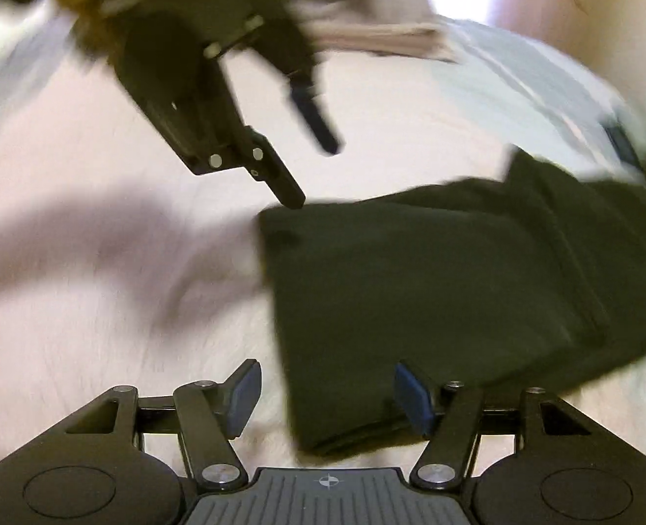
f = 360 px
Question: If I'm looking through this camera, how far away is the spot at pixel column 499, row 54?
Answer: approximately 82.3 centimeters

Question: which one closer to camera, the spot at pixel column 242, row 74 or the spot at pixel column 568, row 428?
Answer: the spot at pixel column 568, row 428

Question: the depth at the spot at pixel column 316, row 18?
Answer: approximately 65.2 centimeters

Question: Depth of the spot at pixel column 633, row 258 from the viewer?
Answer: approximately 28.3 centimeters

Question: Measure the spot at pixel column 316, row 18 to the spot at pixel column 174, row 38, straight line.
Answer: approximately 59.9 centimeters

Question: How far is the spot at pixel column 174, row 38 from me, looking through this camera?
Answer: approximately 18.8 centimeters

